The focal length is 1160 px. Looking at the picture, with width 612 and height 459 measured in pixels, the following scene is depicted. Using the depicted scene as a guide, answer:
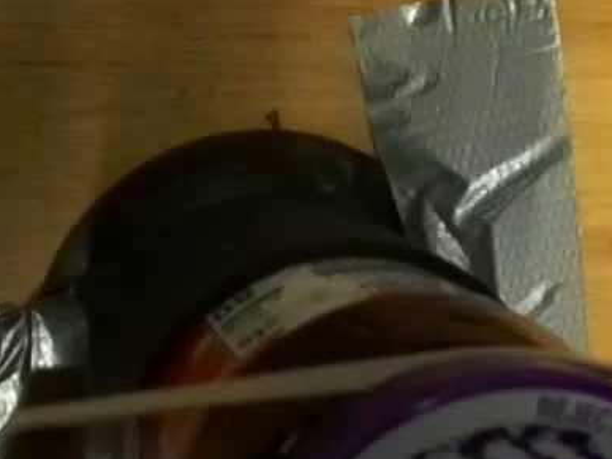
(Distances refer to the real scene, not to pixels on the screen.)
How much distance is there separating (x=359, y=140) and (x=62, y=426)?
0.141 m

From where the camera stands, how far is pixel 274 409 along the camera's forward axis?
0.166 meters

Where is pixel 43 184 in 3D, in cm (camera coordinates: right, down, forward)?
(-5.7, -1.0, 24.6)

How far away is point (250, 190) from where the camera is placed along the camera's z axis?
242 millimetres

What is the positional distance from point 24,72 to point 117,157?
2.7 cm

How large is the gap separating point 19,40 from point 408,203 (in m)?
0.092

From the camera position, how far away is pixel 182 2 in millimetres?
245

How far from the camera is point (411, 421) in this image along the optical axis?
0.153 m

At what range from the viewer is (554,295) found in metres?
0.282

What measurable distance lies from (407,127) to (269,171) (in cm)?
3.6

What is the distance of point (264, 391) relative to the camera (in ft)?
0.559

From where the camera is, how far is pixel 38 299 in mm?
248

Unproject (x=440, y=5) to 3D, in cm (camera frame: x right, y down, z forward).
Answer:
(2.9, -4.9, 26.0)

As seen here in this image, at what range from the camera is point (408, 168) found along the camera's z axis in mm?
264

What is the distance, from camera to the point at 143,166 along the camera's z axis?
0.250m

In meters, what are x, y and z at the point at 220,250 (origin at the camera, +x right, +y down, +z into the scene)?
(-0.016, 0.004, 0.217)

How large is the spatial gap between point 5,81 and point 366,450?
0.416 ft
